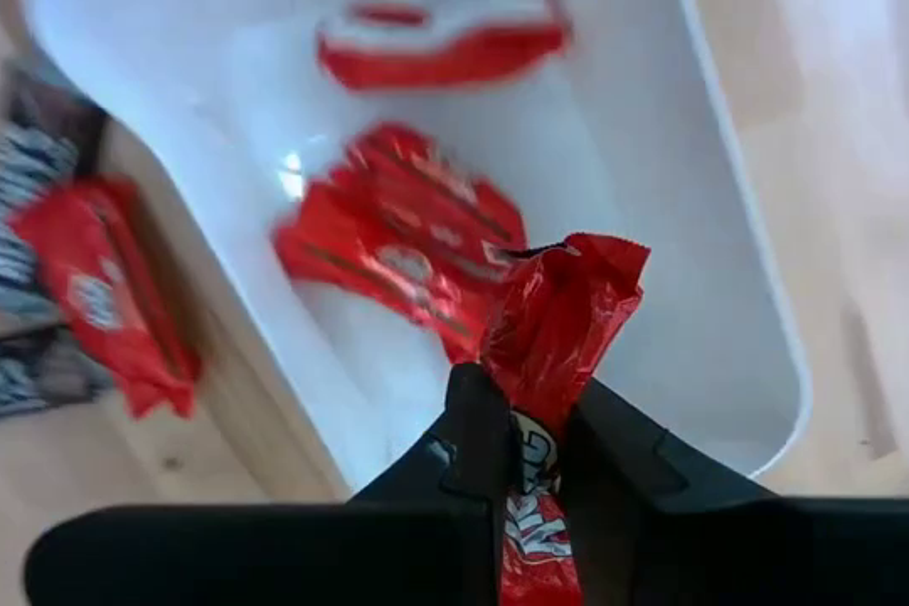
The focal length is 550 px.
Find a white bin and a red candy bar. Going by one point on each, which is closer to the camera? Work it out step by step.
White bin: pixel (600, 137), depth ≈ 20.7 cm
Red candy bar: pixel (73, 226), depth ≈ 17.3 cm
Comparison: 17.3 < 20.7
Closer: red candy bar
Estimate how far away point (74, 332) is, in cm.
17.7
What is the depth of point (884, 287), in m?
0.25
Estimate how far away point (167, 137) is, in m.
0.14
